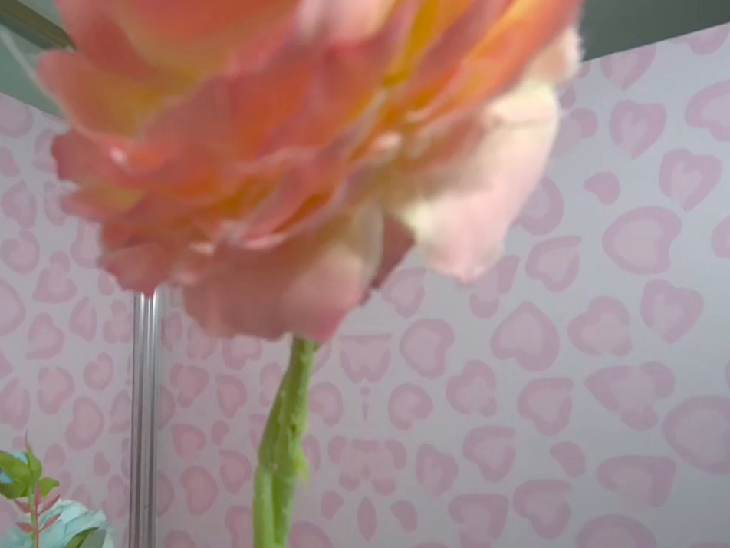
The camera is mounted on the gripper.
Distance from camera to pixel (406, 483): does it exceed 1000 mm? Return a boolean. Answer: False
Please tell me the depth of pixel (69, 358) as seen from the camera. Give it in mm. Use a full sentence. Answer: From the viewpoint of this photo, pixel (69, 358) is 687 mm away.
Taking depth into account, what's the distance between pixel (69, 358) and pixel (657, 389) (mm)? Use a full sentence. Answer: A straight line from pixel (69, 358) to pixel (657, 389) would be 742 mm long.
